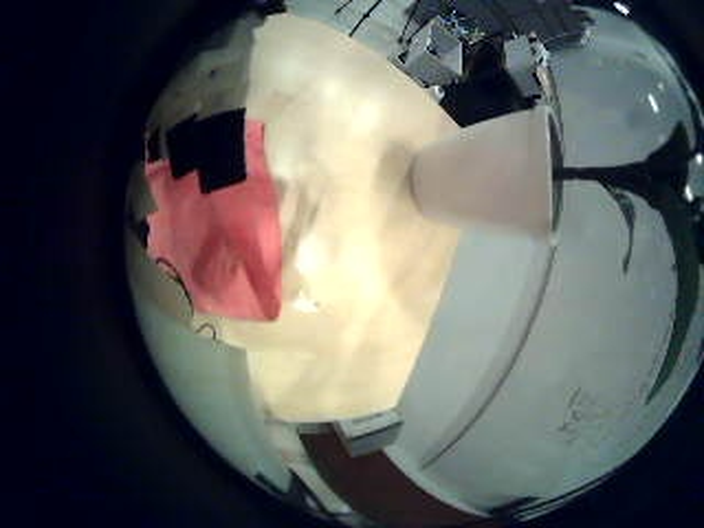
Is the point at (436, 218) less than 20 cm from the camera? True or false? false
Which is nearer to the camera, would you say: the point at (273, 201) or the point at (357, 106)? the point at (273, 201)
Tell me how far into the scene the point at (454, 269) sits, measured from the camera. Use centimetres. approximately 86.2 cm
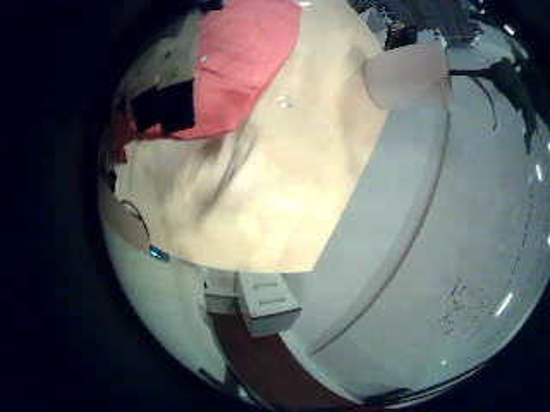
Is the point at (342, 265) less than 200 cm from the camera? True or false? true
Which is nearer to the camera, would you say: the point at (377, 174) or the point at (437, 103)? the point at (437, 103)
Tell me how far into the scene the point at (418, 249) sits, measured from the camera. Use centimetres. approximately 52.5 cm
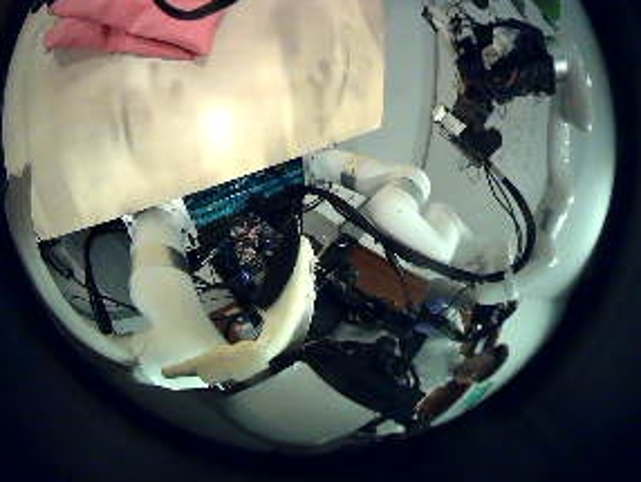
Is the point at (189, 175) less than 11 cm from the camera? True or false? false
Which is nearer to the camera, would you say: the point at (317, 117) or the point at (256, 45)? the point at (256, 45)
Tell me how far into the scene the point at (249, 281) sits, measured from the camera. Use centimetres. approximately 66.8 cm
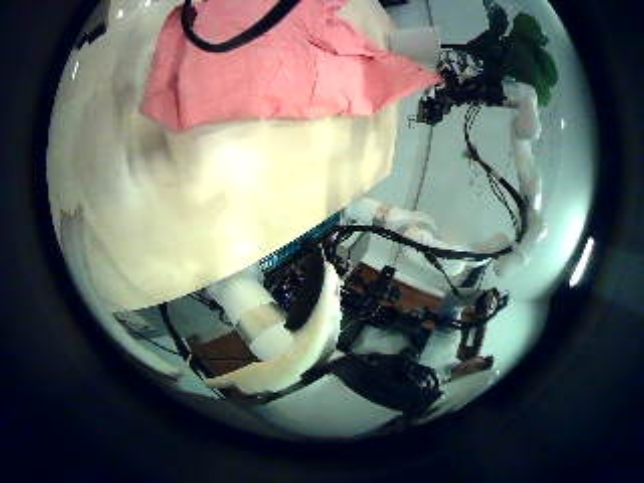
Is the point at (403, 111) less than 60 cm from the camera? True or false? false
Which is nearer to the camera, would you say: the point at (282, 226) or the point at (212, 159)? the point at (212, 159)
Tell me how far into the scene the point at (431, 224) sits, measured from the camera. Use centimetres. approximately 36.9 cm
